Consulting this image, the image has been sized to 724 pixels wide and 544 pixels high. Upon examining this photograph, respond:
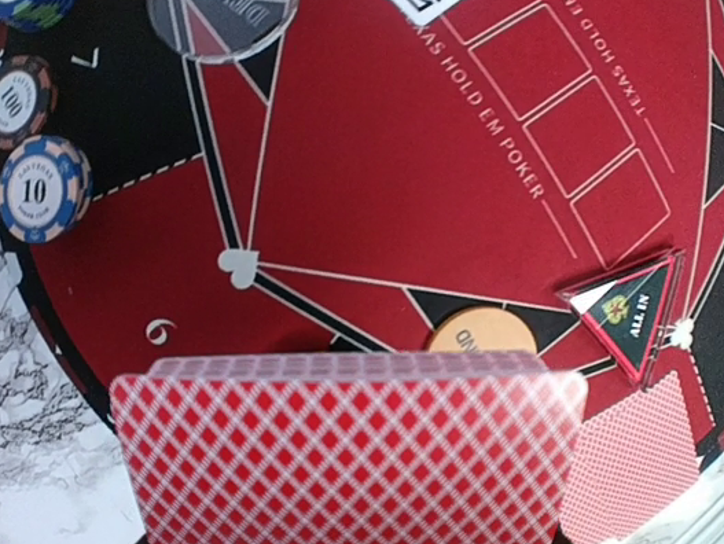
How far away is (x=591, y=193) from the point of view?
178 mm

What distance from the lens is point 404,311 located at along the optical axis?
7.05 inches

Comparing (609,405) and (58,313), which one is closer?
(58,313)

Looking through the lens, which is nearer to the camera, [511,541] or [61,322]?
[511,541]

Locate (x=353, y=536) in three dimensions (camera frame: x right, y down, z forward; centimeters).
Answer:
(-0.1, 3.7, 5.8)

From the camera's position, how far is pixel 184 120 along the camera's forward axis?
163 millimetres

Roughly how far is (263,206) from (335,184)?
0.028 metres

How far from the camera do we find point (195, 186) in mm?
167

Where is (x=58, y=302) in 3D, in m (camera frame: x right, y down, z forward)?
(-0.129, 0.013, 0.168)

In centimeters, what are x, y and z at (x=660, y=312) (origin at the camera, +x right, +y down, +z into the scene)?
(13.6, 1.8, 18.1)

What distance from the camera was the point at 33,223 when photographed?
0.482 feet

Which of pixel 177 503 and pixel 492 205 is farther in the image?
pixel 492 205

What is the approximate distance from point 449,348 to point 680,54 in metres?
0.182

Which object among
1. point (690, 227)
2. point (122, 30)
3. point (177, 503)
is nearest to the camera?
point (177, 503)

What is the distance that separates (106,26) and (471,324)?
194 millimetres

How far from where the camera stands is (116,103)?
159 millimetres

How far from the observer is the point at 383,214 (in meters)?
0.174

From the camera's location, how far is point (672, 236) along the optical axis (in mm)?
184

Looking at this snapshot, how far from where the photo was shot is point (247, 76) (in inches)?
6.40

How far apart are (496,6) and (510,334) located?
13.5 cm

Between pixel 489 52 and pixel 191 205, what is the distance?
5.20 inches

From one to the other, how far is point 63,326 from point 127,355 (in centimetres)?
3.3

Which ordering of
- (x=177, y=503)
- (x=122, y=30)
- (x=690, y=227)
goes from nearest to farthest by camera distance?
(x=177, y=503), (x=122, y=30), (x=690, y=227)
